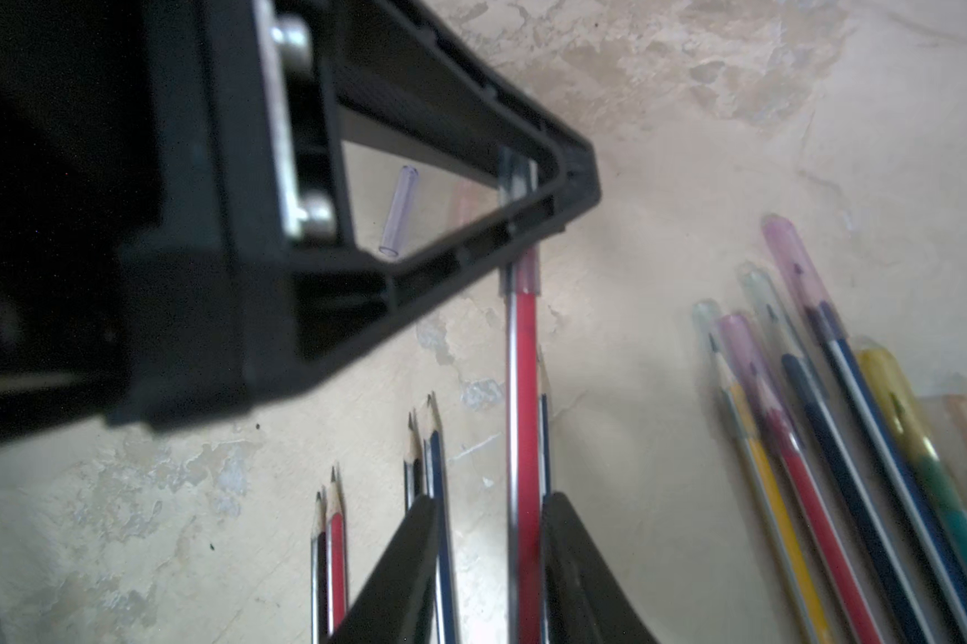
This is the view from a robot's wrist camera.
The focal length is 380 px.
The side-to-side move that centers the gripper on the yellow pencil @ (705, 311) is nine centimetres right.
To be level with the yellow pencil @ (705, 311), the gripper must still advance seven centimetres.
